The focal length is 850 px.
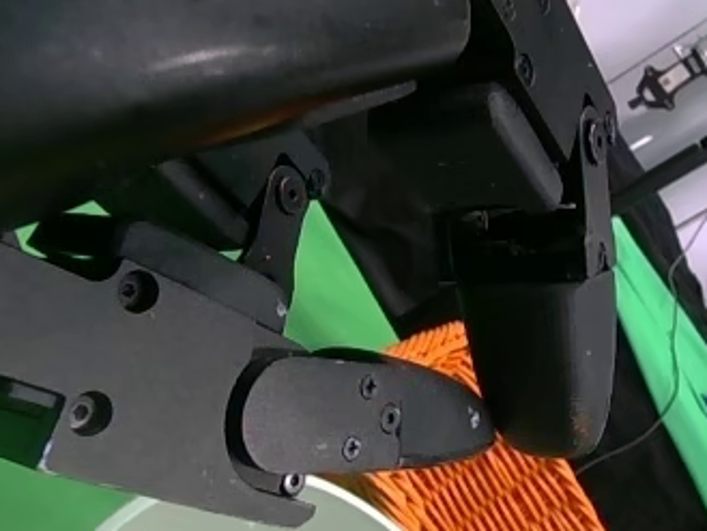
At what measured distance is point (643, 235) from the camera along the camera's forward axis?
115.9 centimetres

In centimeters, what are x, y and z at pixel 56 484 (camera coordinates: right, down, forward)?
(-9.9, 7.4, 29.9)

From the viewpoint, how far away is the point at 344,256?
571mm

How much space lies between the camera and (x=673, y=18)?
182.0 centimetres

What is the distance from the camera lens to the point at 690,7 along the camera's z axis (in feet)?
5.92

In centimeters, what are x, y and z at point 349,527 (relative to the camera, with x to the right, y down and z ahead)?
(-0.1, 8.2, 26.5)

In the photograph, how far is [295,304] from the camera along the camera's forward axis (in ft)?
1.59

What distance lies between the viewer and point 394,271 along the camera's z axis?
40.86 inches

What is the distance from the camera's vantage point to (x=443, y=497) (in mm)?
464

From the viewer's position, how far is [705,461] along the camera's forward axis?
0.89m

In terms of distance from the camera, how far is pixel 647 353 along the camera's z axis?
917 millimetres
